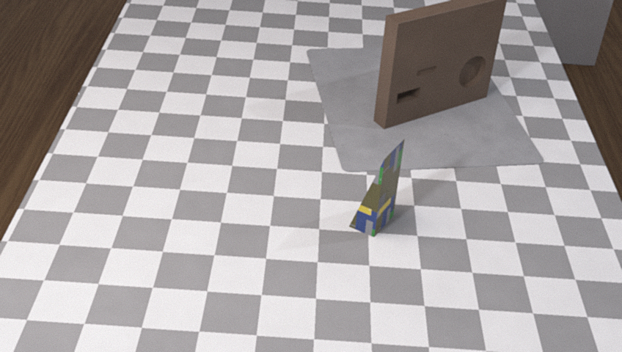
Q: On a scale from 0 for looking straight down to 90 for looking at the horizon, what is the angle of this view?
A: 54 deg
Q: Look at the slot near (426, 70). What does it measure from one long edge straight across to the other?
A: 0.8 centimeters
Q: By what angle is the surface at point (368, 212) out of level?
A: 90 deg
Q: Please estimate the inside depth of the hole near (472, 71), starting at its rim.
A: 0.9 centimeters
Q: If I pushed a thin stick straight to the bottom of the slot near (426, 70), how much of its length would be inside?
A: 0.3 centimeters
